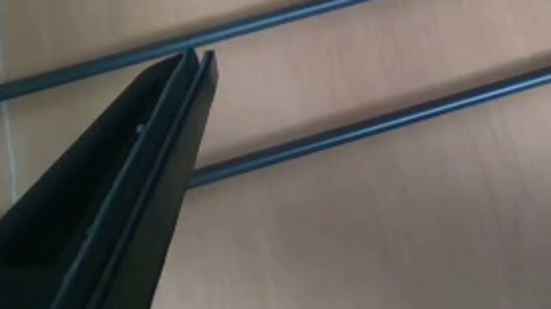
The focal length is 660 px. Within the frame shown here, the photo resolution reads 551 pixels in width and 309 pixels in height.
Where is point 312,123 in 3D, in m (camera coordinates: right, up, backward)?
(0.046, 0.038, -0.776)

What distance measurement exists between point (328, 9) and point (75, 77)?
1.016 ft

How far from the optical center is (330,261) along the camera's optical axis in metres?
0.731

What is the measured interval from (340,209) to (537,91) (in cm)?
27.2

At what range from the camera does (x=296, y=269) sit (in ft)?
2.413

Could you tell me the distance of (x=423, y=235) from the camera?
28.32 inches

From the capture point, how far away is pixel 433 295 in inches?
27.58

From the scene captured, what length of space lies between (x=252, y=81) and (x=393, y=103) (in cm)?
17.1

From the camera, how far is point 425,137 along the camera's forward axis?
2.453ft

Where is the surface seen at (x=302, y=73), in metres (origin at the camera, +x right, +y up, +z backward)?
(0.035, 0.100, -0.795)

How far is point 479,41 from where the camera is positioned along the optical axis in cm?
76.7

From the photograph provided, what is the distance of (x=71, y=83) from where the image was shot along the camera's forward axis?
0.842 metres

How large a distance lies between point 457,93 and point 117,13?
433 mm

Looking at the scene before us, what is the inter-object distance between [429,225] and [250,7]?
34.9 centimetres

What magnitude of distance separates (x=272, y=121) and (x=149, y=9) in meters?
0.219

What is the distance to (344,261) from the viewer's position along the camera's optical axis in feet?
2.389

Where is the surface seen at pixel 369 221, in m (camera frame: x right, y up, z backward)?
(0.106, -0.074, -0.734)

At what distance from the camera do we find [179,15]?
0.839 m
